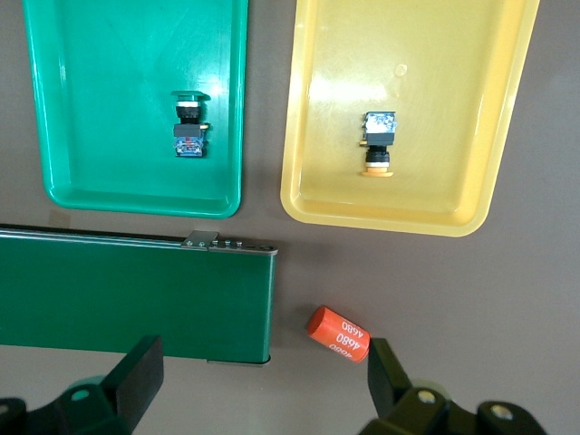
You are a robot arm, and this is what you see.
Q1. What lateral and vertical jog brings the TCP onto the line toward the yellow tray near (438, 62)? Tell me briefly.
A1. Translate 191 mm to the right and 218 mm up.

Q2. After going 120 mm forward, am I still short of the green tray near (110, 59)?
A2. Yep

Q3. Move the jaws to point at the green tray near (110, 59): how far each way? Tell me briefly.
A3. Approximately 211 mm to the left and 224 mm up.

Q4. What's the forward offset of the yellow tray near (438, 62) from the fingertips along the tool axis? Tell me briefly.
A4. That'd be 284 mm.

